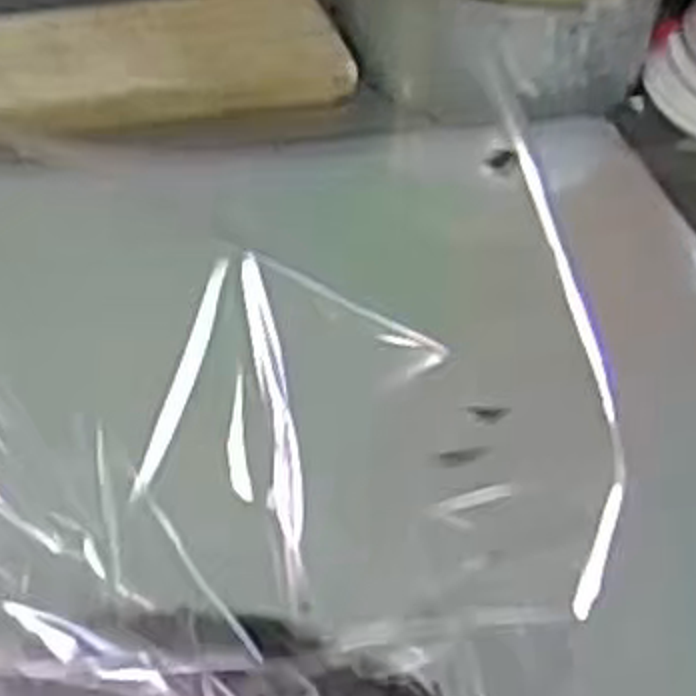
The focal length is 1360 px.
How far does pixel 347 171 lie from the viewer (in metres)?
0.686

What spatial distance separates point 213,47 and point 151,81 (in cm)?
5.1

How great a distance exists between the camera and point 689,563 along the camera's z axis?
64.7 cm

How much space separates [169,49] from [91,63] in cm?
4.7

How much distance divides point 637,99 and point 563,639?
1.046 ft

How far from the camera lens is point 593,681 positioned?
69.7 cm

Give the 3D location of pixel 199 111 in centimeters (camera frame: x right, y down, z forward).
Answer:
(-8.2, -12.9, 75.4)

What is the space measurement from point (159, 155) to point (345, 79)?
12.8cm

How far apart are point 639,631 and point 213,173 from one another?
1.019ft

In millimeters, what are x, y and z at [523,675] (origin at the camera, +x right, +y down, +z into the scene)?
(93, 175, 725)

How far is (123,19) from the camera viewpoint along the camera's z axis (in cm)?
81.2

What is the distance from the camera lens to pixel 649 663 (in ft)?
2.201

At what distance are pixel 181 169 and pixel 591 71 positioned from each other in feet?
0.783

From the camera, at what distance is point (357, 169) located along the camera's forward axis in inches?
27.06

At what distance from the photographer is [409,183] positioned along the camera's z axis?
2.184 feet

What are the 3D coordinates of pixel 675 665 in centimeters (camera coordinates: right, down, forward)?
(15.7, 15.3, 65.8)

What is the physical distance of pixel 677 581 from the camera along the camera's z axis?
655 millimetres

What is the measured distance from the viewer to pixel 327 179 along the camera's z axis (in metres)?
0.678
